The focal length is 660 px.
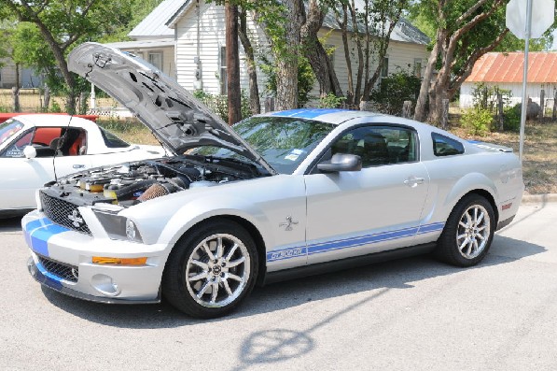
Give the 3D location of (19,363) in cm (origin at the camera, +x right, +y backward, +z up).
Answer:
(-163, -415, -111)

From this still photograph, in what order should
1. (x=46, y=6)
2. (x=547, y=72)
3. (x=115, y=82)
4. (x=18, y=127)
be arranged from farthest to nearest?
(x=547, y=72) > (x=46, y=6) > (x=18, y=127) > (x=115, y=82)

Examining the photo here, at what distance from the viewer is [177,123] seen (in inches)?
228

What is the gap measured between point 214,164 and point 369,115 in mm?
1557

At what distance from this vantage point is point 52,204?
529 centimetres

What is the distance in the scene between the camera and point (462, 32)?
17.6 meters

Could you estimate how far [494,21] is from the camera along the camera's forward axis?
1985 cm

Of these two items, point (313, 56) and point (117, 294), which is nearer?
point (117, 294)

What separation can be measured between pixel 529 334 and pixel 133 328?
2.90 metres

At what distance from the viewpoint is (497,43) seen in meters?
20.4

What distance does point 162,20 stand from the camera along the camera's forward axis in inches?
1195

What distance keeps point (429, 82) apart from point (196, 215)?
50.1 feet

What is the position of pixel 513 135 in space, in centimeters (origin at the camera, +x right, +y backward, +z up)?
(701, -1973, 147)

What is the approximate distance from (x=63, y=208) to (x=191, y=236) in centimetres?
111

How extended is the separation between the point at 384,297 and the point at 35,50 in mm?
34387

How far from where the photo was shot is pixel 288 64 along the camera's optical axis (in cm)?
1241

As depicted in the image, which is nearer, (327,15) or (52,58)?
(327,15)

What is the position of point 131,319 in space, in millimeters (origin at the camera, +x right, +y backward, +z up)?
(-1114, -5001, -1008)

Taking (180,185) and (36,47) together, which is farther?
(36,47)

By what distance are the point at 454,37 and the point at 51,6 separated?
13117 millimetres

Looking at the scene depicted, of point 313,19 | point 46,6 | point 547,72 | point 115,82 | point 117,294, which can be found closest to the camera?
point 117,294

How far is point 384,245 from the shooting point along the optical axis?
19.7 feet

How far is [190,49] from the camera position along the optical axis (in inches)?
960
